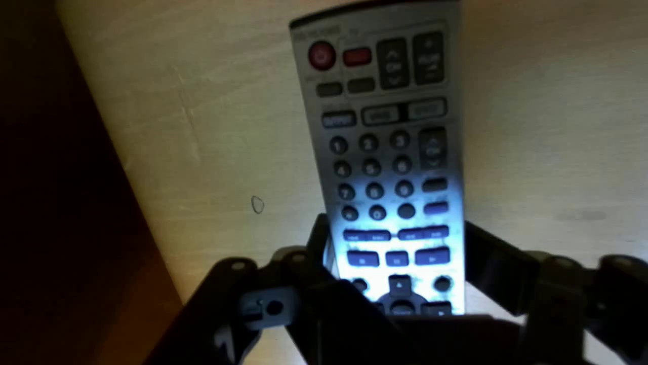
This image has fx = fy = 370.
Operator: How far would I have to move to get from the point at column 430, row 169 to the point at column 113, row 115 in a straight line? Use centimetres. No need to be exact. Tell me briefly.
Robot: Roughly 26 cm.
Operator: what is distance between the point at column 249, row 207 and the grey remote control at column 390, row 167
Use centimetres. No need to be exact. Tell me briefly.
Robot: Around 16 cm, point to point.
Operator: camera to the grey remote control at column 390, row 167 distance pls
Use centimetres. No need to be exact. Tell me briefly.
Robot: Roughly 13 cm from the viewpoint.
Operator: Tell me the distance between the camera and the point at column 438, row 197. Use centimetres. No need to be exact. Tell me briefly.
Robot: Close to 13 cm.
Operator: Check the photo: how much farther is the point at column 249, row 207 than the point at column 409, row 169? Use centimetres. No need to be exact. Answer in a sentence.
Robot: It's 14 cm farther away.
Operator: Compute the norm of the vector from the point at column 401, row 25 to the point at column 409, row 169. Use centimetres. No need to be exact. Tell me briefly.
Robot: Looks like 4 cm.
